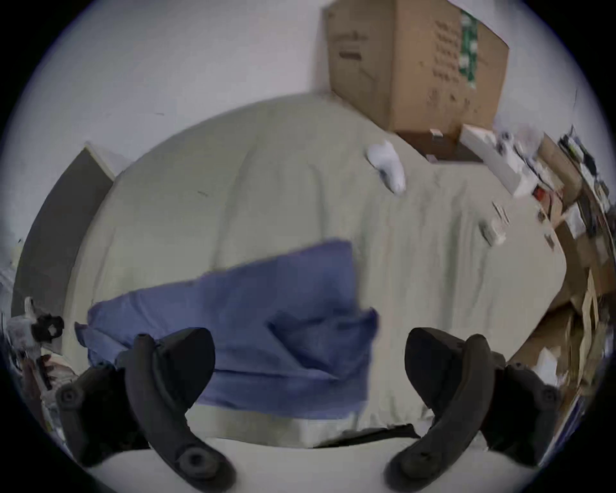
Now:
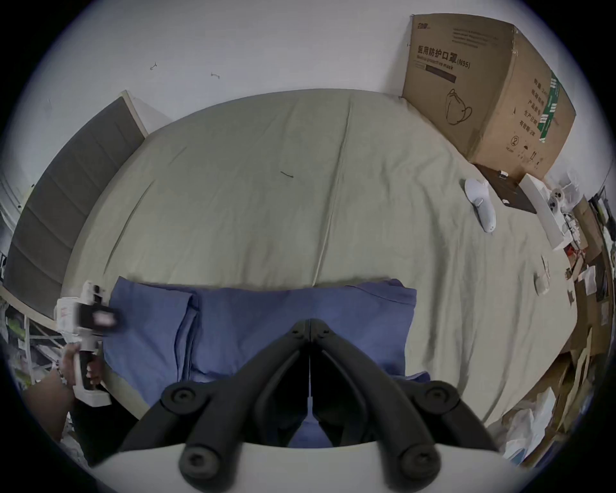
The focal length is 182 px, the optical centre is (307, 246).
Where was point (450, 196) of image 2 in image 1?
[348, 169]
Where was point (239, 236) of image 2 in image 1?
[170, 249]
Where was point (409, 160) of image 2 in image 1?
[310, 148]
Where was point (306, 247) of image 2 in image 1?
[208, 246]
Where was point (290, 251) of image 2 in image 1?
[199, 251]
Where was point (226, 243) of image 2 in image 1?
[163, 255]
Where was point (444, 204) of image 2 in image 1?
[338, 178]
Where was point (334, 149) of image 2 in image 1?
[242, 160]
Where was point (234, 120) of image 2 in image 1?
[174, 153]
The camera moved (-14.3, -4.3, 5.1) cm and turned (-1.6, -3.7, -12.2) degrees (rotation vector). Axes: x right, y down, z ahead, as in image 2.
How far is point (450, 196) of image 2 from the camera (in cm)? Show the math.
Same point in image 1: (348, 169)
Lens distortion: too large to triangulate
Estimated depth ~ 27.7 cm
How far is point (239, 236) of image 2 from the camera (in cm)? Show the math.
Same point in image 1: (170, 249)
Lens distortion: too large to triangulate
Estimated depth ~ 25.6 cm
